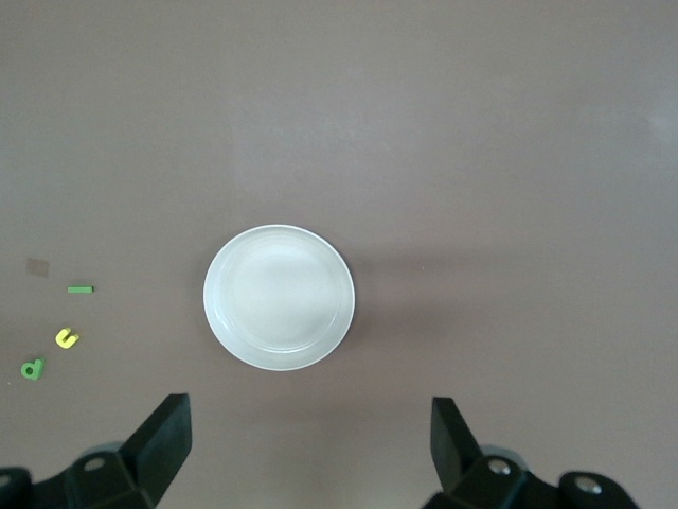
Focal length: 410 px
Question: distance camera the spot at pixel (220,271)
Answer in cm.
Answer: 54.1 cm.

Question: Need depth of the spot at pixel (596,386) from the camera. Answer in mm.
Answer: 576 mm.

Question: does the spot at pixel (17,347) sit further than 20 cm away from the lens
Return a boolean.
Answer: True

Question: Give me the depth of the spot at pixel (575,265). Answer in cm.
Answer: 55.2 cm.

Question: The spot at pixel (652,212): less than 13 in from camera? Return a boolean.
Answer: False

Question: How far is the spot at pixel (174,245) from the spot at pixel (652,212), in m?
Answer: 0.641 m.

